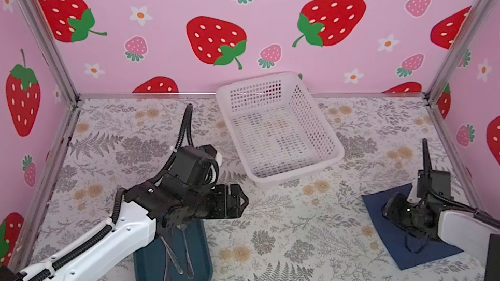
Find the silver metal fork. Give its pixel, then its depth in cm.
(170, 259), 89.1 cm
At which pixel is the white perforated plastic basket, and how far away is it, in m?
(279, 132), 1.138 m
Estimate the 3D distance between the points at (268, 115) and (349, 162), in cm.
28.2
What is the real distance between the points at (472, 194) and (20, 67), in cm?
127.9
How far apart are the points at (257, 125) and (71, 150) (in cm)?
55.5
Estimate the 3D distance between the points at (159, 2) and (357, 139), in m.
0.694
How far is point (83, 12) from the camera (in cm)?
105.6
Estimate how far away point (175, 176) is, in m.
0.638
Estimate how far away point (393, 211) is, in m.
0.866
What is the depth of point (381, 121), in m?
1.180
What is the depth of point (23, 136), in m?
0.996
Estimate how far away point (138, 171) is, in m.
1.057
